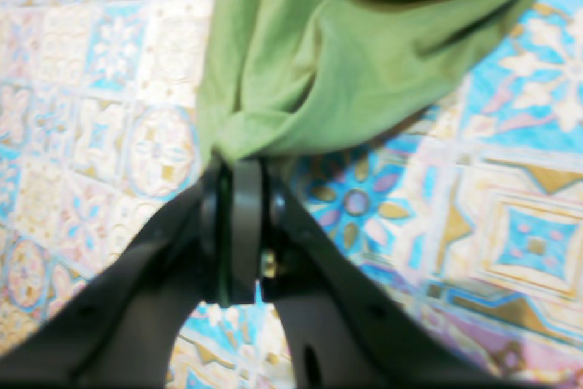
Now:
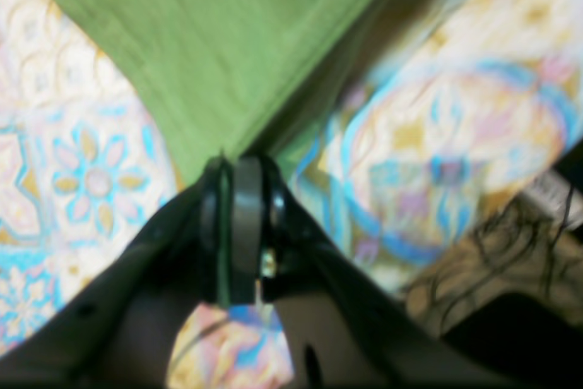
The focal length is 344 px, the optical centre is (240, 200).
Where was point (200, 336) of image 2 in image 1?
hidden
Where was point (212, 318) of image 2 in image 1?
hidden
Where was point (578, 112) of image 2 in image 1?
out of view
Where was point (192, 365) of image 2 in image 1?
out of view
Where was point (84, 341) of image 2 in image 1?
on the gripper
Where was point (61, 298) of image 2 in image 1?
hidden
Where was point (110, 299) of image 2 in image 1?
on the gripper
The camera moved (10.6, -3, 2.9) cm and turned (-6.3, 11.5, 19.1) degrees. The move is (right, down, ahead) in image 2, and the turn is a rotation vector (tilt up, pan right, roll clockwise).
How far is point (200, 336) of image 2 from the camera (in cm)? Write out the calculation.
In image 1: hidden, so can't triangulate
Depth by eye: about 19.9 cm
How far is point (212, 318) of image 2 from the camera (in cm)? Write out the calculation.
In image 1: hidden, so can't triangulate
Depth by eye: about 19.4 cm
